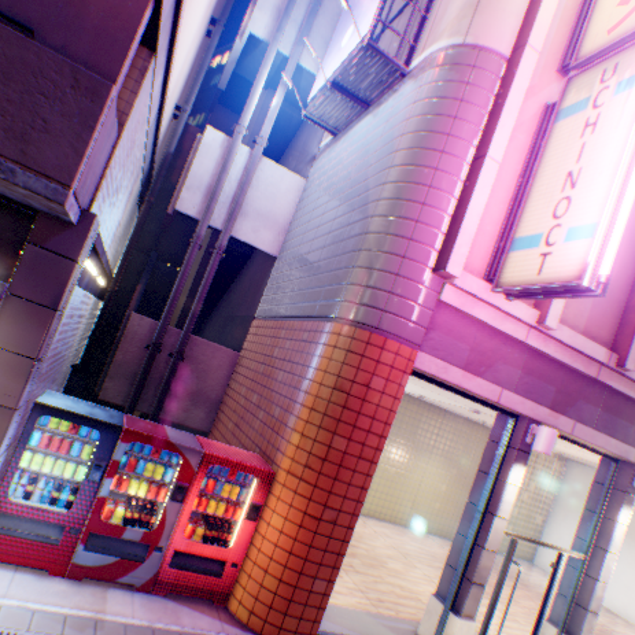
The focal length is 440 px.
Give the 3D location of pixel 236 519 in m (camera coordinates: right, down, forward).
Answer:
(-1.20, 2.98, 6.18)

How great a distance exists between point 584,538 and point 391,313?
639cm

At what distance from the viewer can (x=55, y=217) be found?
15.3 ft

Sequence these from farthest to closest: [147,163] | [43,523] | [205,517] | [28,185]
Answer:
[147,163]
[205,517]
[43,523]
[28,185]

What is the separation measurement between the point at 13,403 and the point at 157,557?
9.30 ft

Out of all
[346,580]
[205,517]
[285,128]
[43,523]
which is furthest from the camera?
[285,128]

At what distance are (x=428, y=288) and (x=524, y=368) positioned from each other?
2.31 metres

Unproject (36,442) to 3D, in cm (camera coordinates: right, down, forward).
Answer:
(-357, 158, 515)

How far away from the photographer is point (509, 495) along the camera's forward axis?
7397 millimetres

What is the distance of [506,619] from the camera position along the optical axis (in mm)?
10276

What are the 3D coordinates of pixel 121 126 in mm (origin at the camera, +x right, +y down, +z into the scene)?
(-2349, -2254, 5177)

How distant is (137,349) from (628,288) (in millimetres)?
9654

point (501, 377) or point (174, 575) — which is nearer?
point (174, 575)

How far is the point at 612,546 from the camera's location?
8.43 metres

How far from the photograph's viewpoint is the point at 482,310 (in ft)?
22.7

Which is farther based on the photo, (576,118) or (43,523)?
(576,118)

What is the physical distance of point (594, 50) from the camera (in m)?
6.89

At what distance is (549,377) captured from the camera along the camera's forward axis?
7674 millimetres

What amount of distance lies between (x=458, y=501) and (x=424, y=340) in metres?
12.3

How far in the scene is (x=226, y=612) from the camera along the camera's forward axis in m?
5.91

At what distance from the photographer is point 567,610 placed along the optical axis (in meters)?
8.37

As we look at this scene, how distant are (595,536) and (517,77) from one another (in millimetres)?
8151

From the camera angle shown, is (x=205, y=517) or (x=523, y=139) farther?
(x=523, y=139)
